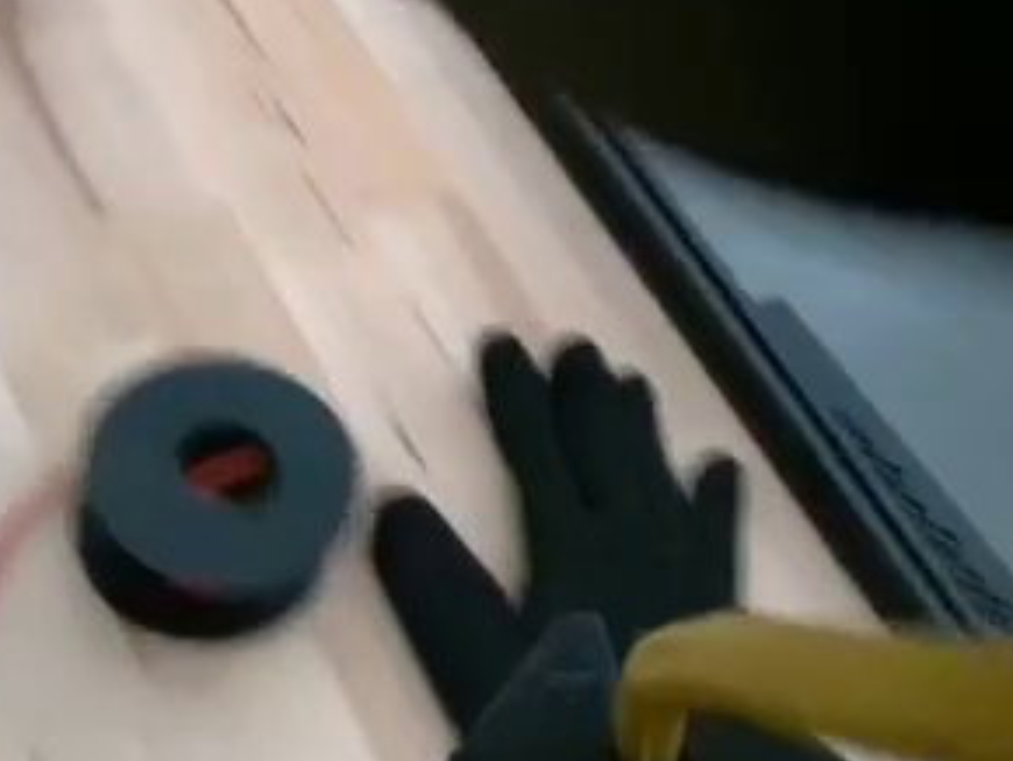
### Which direction, left or right as seen in the image, should the black spool be nudged to get it closer to the black glove?
right

### To drag the black glove away from the black spool, should I pull it leftward in the picture?
no

